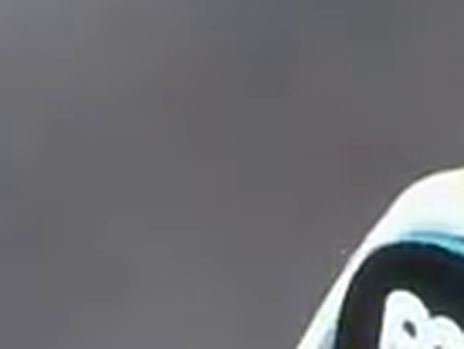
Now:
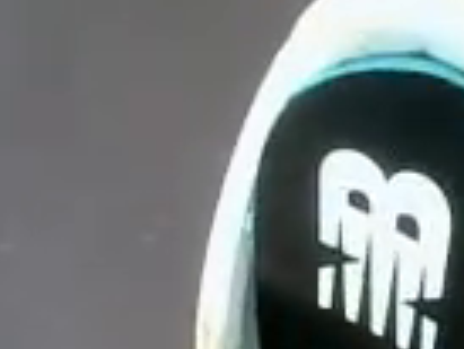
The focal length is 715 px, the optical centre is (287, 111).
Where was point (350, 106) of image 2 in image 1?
[414, 264]
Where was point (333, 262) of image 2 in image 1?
out of view
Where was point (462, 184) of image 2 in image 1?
out of view
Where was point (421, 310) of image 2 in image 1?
out of view
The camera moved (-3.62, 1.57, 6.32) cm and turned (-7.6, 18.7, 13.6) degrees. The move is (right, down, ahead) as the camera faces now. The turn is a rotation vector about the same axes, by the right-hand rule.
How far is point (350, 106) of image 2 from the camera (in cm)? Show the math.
Match in image 1: (414, 264)
Lens distortion: too large to triangulate
Estimated depth ≈ 14.3 cm
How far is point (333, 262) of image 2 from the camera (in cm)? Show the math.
Match in image 1: out of view, so can't triangulate
Estimated depth ≈ 15.6 cm
